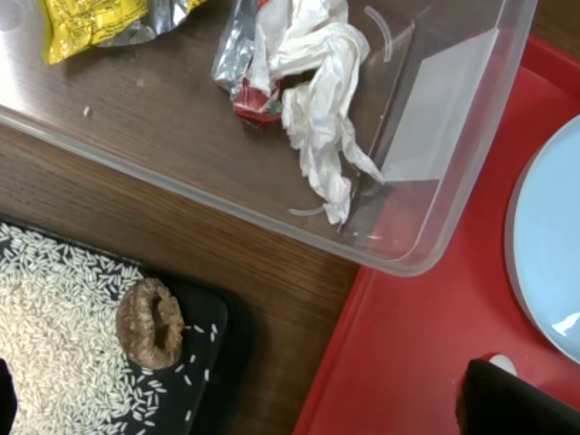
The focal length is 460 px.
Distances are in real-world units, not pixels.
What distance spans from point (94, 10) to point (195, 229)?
0.136 metres

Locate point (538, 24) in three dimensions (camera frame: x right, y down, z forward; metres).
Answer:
(0.173, -0.136, 0.343)

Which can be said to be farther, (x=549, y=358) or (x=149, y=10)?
(x=549, y=358)

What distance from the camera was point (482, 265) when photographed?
0.330m

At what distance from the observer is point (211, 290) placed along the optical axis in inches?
11.13

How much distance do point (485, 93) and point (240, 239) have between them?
155 mm

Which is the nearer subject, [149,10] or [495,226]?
[149,10]

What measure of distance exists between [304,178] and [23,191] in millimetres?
171

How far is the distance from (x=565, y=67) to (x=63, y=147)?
1.100ft

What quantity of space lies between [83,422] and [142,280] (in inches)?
3.74

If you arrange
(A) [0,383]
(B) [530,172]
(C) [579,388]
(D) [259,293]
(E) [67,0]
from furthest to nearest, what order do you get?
1. (C) [579,388]
2. (B) [530,172]
3. (D) [259,293]
4. (E) [67,0]
5. (A) [0,383]

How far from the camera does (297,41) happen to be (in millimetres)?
245

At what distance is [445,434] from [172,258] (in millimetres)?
219

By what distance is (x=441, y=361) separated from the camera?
12.65 inches

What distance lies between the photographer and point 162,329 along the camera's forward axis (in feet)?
0.827

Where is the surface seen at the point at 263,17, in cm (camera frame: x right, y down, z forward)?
(-1.4, -10.3, 23.7)

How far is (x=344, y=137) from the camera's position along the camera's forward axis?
10.06 inches

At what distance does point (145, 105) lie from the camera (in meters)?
0.274

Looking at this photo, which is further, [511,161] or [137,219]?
[511,161]

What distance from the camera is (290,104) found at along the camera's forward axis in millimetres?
255

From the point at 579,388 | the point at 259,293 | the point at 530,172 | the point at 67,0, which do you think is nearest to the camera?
the point at 67,0

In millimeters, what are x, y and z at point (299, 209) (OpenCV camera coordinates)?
(5, -5, 299)

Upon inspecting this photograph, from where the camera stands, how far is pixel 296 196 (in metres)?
0.298
